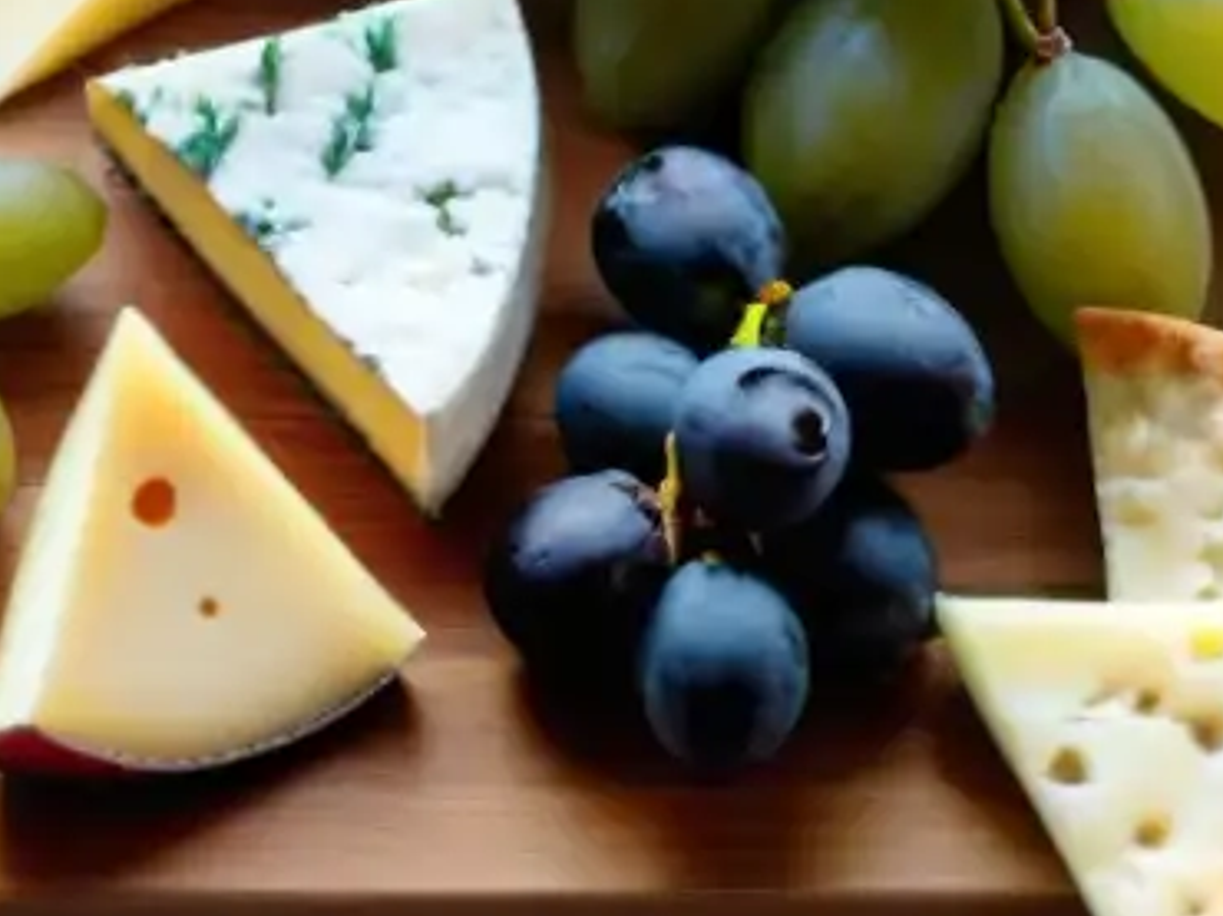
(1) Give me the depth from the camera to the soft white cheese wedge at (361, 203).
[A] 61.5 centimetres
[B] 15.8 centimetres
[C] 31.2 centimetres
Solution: [A]
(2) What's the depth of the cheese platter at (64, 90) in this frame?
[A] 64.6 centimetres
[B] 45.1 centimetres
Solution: [A]
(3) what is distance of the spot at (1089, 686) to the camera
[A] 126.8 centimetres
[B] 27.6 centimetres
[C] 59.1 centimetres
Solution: [C]
